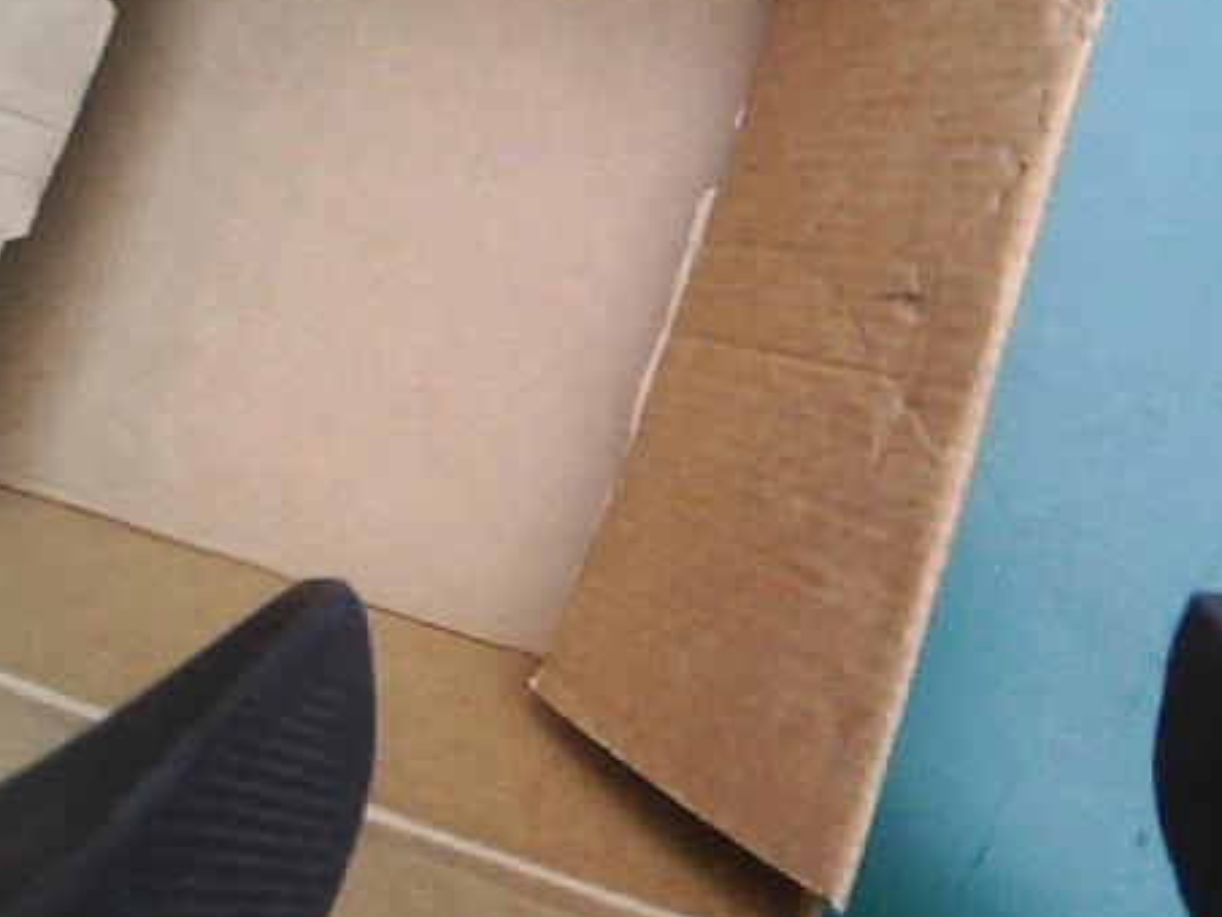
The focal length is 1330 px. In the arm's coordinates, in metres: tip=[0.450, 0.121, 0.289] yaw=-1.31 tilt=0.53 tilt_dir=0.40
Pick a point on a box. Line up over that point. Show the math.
Box: pixel (525, 250)
Where the gripper would land: (806, 626)
Gap right in the image ~ -0.076 m
Gap up in the image ~ 0.085 m
Image right, in the arm's axes = (cos(yaw), sin(yaw)) = (cos(-1.31), sin(-1.31)) = (0.258, -0.966)
Image up, in the arm's axes = (-sin(yaw), cos(yaw)) = (0.966, 0.258)
Move = gap right * image right + gap up * image up = -0.076 * (0.258, -0.966) + 0.085 * (0.966, 0.258) = (0.063, 0.095) m
Goal = tip + move = (0.450, 0.121) + (0.063, 0.095) = (0.513, 0.216) m
Length of the move = sqrt(0.063**2 + 0.095**2) = 0.114 m
Lined up already (within 0.02 m)? 0.114 >= 0.02, so no
